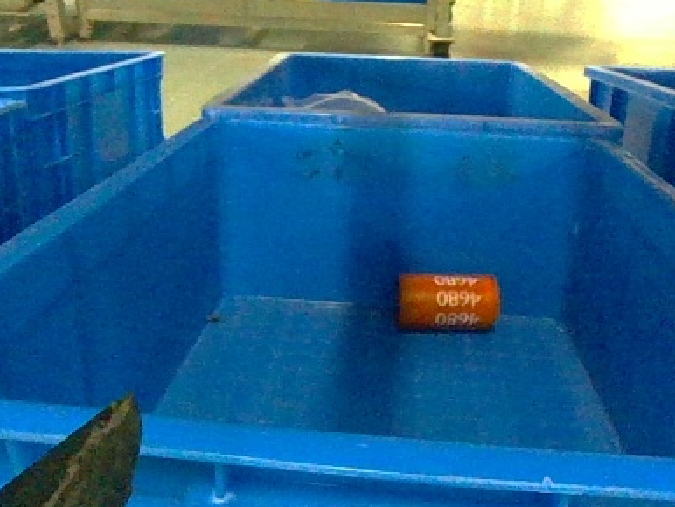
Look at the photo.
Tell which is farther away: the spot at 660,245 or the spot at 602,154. The spot at 602,154.
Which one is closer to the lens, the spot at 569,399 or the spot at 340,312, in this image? The spot at 569,399.
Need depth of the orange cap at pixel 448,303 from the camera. 21.2 in.
